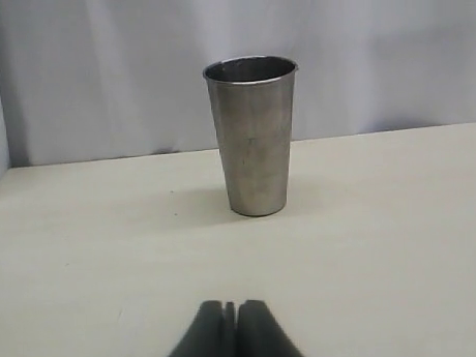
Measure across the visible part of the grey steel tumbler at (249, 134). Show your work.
Physical span ~ 15.8 cm
Opposite edges: (249, 57), (249, 215)
Span in pixels = 215 - 57 = 158 px
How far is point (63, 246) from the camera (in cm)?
50.0
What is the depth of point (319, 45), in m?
0.619
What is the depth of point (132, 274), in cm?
45.0
